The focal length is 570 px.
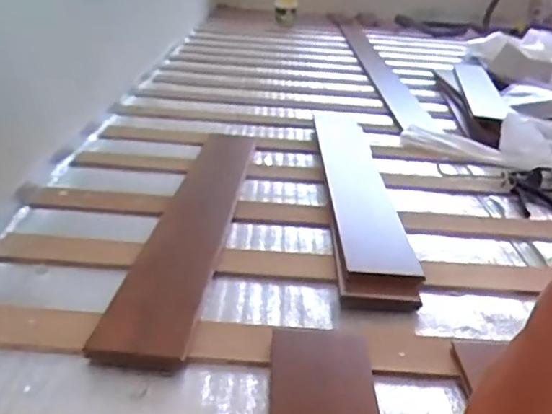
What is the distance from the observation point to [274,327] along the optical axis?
0.815 meters

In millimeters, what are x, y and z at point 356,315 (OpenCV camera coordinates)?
(122, 165, 862)

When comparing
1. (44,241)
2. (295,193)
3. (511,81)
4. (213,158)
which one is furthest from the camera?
(511,81)

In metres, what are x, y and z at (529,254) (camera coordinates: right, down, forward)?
(0.503, 0.095, 1.128)

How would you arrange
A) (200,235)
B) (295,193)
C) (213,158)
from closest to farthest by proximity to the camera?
(200,235), (295,193), (213,158)

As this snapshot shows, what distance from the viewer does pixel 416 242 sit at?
1108mm

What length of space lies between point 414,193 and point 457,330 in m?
0.549

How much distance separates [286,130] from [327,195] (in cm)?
50.9

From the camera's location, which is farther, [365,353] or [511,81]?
[511,81]

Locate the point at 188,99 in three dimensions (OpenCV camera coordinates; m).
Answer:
(-0.326, -0.401, 2.122)

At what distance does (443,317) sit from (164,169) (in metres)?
0.769

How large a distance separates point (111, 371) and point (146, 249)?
333 millimetres

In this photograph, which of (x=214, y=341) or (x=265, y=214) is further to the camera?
(x=265, y=214)

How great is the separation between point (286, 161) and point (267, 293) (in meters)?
0.642

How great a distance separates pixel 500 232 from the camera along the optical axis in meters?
1.180

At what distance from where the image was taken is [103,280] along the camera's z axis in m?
0.931

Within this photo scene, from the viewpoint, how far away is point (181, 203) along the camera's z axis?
118.2 centimetres

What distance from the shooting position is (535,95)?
2169mm

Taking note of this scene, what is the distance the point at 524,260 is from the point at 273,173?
60.4 centimetres

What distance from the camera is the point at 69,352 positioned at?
741mm

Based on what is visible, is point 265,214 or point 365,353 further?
point 265,214

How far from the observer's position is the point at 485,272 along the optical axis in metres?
1.006

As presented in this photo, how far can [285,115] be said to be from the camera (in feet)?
6.502
